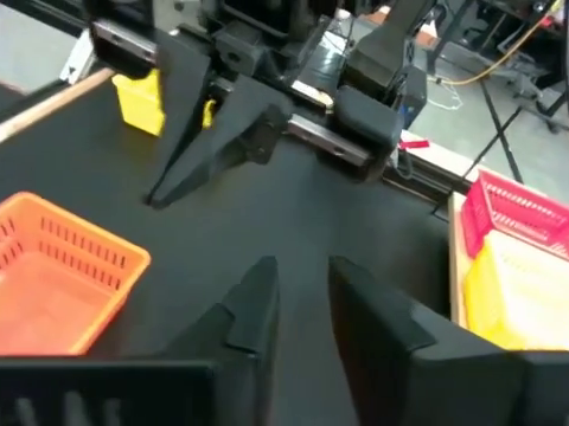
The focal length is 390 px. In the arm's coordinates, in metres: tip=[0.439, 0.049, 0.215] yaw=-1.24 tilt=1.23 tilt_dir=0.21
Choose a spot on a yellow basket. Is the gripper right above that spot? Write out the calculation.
Yellow basket: pixel (545, 307)
Where the gripper would land: below the image
Gap right in the image ≈ 0.251 m
Gap up in the image ≈ 0.115 m
Image right, in the arm's axes = (cos(yaw), sin(yaw)) = (cos(-1.24), sin(-1.24)) = (0.325, -0.946)
Image up, in the arm's axes = (-sin(yaw), cos(yaw)) = (0.946, 0.325)
Move = gap right * image right + gap up * image up = 0.251 * (0.325, -0.946) + 0.115 * (0.946, 0.325) = (0.190, -0.200) m
Target = tip + move = (0.439, 0.049) + (0.190, -0.200) = (0.629, -0.151) m
Length of the move = sqrt(0.190^2 + (-0.200)^2) = 0.276 m
Lined up (within 0.02 m)? 0.276 >= 0.02, so no
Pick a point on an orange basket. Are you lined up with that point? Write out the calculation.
Orange basket: pixel (16, 290)
Where the gripper would land: below the image
Gap right in the image ≈ -0.148 m
Gap up in the image ≈ 0.110 m
Image right, in the arm's axes = (cos(yaw), sin(yaw)) = (cos(-1.24), sin(-1.24)) = (0.325, -0.946)
Image up, in the arm's axes = (-sin(yaw), cos(yaw)) = (0.946, 0.325)
Move = gap right * image right + gap up * image up = -0.148 * (0.325, -0.946) + 0.110 * (0.946, 0.325) = (0.056, 0.176) m
Target = tip + move = (0.439, 0.049) + (0.056, 0.176) = (0.495, 0.225) m
Length of the move = sqrt(0.056^2 + 0.176^2) = 0.185 m
Lined up (within 0.02 m)? 0.185 >= 0.02, so no
